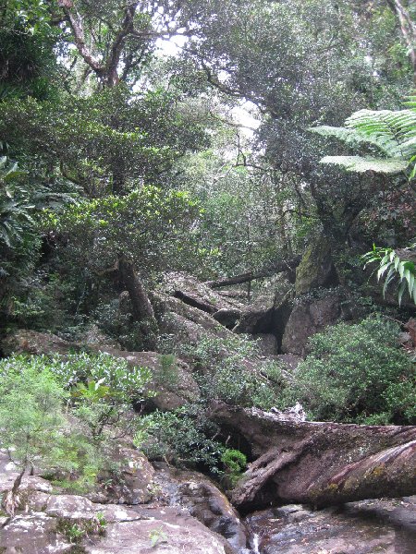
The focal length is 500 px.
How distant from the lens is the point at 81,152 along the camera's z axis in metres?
8.54

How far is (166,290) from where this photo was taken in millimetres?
10961

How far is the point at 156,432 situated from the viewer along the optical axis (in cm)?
659

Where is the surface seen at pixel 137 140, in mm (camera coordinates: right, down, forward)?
(-1212, -2337, 8539)

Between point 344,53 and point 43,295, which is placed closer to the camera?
point 43,295

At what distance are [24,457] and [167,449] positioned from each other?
3377mm

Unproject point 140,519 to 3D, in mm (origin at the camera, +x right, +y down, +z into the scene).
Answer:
(-559, 1998, 4102)

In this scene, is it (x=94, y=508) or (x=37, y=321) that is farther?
(x=37, y=321)

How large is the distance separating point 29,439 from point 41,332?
191 inches

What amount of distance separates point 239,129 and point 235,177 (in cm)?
229

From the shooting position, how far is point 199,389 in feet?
26.0

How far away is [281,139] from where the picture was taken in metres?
11.0

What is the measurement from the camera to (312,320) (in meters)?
11.5

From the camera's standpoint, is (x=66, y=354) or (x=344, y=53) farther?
(x=344, y=53)

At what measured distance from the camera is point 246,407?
24.0 ft

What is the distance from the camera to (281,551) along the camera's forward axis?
187 inches

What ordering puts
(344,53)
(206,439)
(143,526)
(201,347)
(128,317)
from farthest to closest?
(344,53) → (128,317) → (201,347) → (206,439) → (143,526)

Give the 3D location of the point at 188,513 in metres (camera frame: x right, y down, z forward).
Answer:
(-0.19, 2.24, 4.70)

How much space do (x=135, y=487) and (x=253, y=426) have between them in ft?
7.05

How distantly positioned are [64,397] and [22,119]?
6.30 metres

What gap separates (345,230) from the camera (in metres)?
11.2

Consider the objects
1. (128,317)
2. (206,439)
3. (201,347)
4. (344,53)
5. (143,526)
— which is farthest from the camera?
(344,53)

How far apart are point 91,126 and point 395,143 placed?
4802 millimetres
